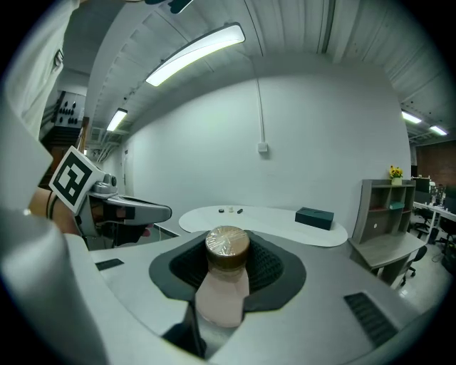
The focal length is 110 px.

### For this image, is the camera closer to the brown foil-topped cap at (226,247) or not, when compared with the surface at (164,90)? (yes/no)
yes

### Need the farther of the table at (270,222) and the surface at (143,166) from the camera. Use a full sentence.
Of the table at (270,222) and the surface at (143,166), the more distant from the viewpoint is the surface at (143,166).

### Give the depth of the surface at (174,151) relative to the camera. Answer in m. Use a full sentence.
From the look of it, the surface at (174,151) is 1.479 m from the camera.

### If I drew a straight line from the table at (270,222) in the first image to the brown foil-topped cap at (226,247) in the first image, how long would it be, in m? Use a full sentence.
A string stretched from the table at (270,222) in the first image to the brown foil-topped cap at (226,247) in the first image would measure 0.752 m.

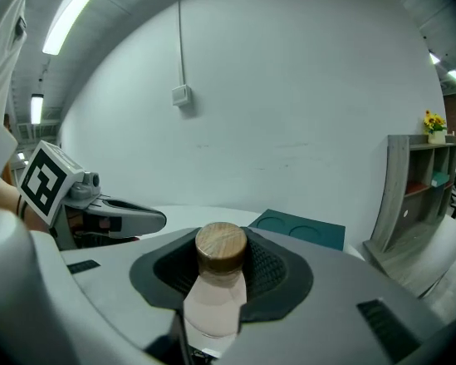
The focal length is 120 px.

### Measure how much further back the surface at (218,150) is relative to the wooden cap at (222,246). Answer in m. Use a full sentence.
Taking the wooden cap at (222,246) as the reference, the surface at (218,150) is farther away by 0.484 m.

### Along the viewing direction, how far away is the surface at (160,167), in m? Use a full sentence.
The surface at (160,167) appears at a camera distance of 0.676 m.

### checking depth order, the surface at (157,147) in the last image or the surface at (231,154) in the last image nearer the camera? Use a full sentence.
In the comparison between the surface at (157,147) in the last image and the surface at (231,154) in the last image, the closer to the camera is the surface at (231,154) in the last image.

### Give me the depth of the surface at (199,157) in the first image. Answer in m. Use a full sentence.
The surface at (199,157) in the first image appears at a camera distance of 1.298 m.

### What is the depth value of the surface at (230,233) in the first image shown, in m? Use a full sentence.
The scene depth at the surface at (230,233) in the first image shown is 0.082 m.

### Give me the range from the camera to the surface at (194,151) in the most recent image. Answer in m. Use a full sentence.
The distance between the lens and the surface at (194,151) in the most recent image is 0.597 m.

